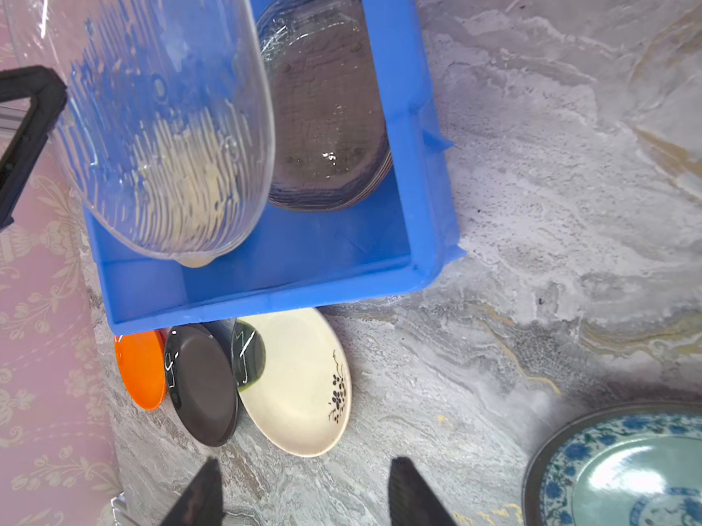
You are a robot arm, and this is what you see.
> which one's farther from the fingertips, the round blue-patterned plate at x=662, y=488 or the cream plate at x=296, y=402?
the cream plate
> In image coordinates, must the bright blue plastic bin at x=375, y=249 move up or down to reach the cream plate at x=296, y=402?
down
> Would the fingertips undershoot the level of the bright blue plastic bin at x=375, y=249 were the gripper moved 10 cm forward along its axis? (Y/N)
Y
> Would a person carrying the round blue-patterned plate at x=662, y=488 over to the bright blue plastic bin at x=375, y=249 have to move it toward the right or the left side of the photo?
left
